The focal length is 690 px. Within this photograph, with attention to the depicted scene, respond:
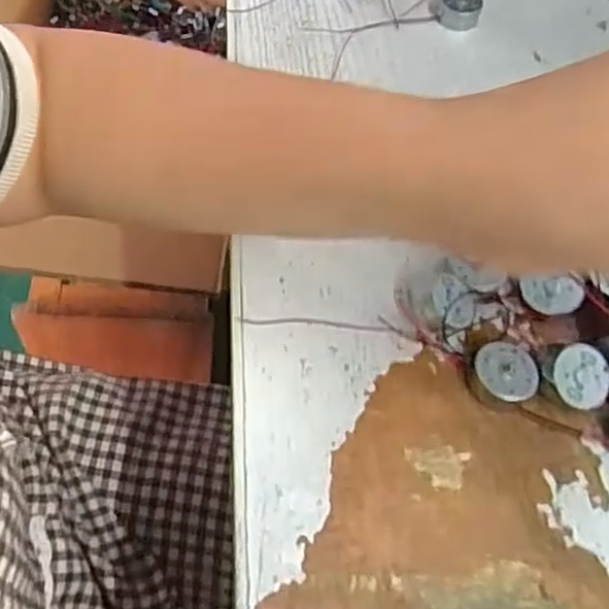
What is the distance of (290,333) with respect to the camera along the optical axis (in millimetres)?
317

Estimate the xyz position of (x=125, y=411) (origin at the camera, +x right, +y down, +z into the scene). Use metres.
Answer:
(-0.113, 0.063, 0.437)

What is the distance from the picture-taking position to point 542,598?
0.289m

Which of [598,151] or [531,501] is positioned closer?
[598,151]

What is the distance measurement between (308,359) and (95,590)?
18.3 centimetres

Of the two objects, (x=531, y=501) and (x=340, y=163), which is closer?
(x=340, y=163)

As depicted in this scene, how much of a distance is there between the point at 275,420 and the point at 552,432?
10.8cm

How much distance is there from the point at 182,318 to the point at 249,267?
41.4 cm

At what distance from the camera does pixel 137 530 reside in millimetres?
413

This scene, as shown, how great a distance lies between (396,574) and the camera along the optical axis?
28.5 cm

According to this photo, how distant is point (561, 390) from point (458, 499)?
5.8 centimetres

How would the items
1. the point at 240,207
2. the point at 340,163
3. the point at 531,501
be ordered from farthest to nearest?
the point at 531,501 → the point at 240,207 → the point at 340,163

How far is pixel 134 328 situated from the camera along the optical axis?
28.18 inches

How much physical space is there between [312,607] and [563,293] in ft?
0.519

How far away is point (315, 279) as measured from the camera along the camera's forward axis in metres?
0.326

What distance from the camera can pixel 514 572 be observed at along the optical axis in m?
0.292

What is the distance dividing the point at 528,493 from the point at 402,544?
0.173 ft

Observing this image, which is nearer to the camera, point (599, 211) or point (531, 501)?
point (599, 211)

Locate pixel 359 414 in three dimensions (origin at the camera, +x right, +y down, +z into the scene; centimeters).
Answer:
(1.8, 4.0, 30.7)

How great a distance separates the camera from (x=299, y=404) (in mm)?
305

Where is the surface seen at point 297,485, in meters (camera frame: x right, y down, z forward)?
(-0.007, 0.065, 0.292)

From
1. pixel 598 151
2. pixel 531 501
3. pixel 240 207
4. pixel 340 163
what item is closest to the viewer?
pixel 598 151

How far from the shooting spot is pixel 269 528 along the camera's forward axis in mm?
286
